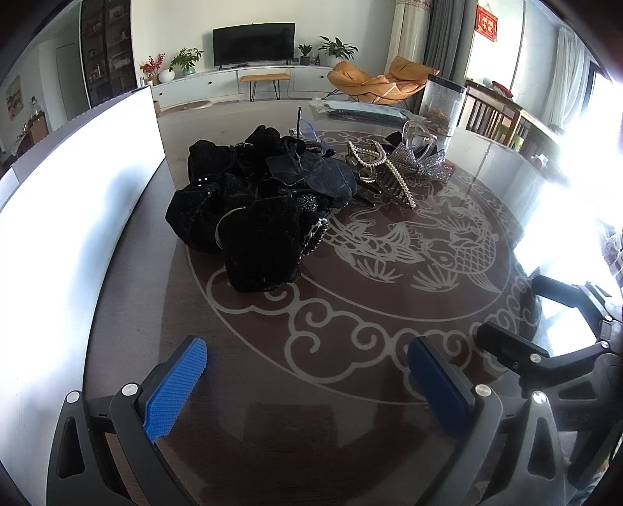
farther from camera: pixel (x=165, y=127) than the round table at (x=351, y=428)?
yes

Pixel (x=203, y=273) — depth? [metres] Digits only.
0.146

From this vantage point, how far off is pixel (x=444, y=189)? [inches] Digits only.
9.1

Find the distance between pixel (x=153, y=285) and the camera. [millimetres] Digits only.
138

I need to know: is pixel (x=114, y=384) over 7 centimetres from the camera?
yes

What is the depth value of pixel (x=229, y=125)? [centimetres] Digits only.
30.7

